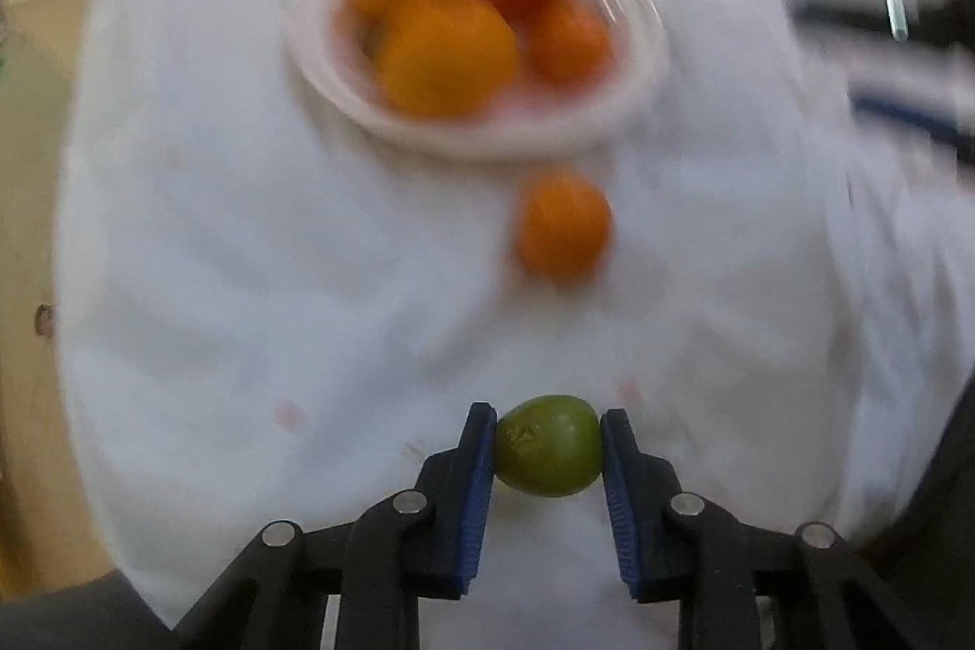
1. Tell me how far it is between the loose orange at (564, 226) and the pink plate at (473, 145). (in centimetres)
5.1 cm
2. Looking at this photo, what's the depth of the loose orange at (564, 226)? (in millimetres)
160 mm
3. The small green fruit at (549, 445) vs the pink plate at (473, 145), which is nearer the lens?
the small green fruit
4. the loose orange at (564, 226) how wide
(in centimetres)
3.6 cm
